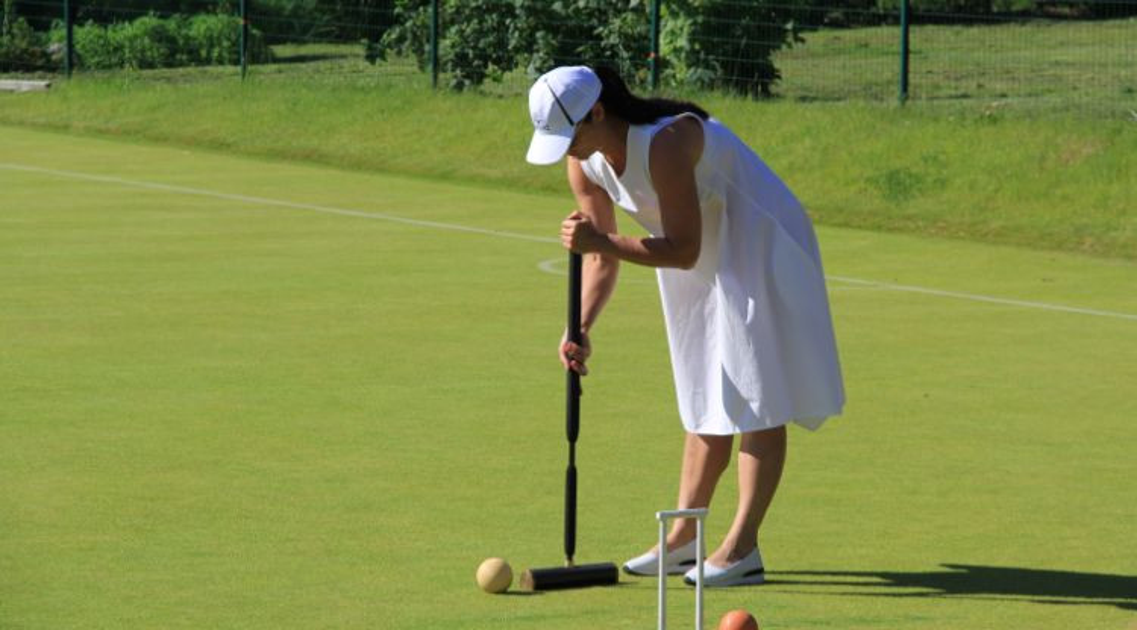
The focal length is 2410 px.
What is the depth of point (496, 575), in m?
7.40
